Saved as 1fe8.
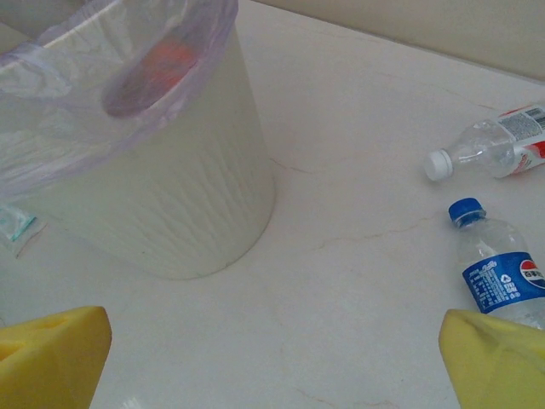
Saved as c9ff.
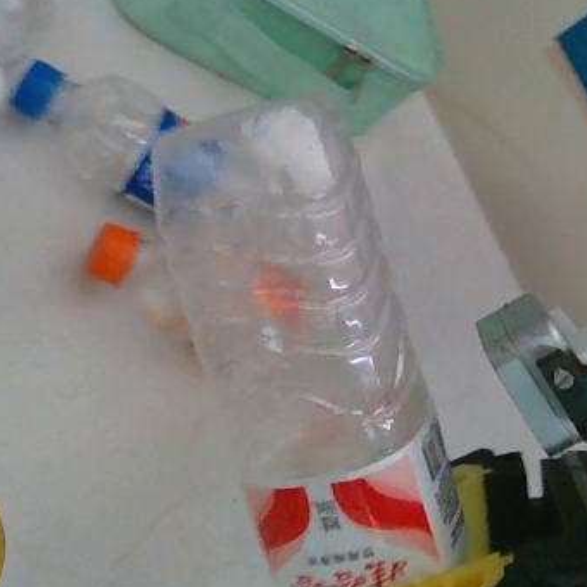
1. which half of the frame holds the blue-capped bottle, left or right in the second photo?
left
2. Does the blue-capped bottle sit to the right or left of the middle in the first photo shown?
right
